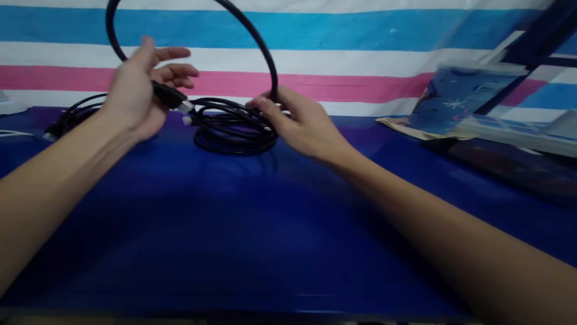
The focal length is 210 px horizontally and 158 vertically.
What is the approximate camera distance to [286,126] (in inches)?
7.89

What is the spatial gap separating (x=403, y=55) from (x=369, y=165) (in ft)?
1.260

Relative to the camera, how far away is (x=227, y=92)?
48.4 cm

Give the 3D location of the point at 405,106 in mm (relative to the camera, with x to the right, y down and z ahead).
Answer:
(272, -183, 579)

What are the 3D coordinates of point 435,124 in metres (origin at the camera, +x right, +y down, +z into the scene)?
(0.253, -0.094, 0.450)

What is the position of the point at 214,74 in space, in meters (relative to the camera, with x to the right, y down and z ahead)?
(-0.180, -0.293, 0.465)

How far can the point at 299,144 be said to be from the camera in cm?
20.3

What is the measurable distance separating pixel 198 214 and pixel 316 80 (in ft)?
1.299

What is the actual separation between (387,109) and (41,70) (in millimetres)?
786

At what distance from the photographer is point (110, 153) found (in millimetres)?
135

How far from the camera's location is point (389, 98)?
0.512 metres

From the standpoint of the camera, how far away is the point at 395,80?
46.5 cm

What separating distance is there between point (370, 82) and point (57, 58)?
0.645 m

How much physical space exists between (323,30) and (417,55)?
0.647ft

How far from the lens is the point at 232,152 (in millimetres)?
319

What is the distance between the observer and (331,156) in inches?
8.10

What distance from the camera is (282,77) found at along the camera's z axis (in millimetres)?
410

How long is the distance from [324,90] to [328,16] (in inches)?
6.53
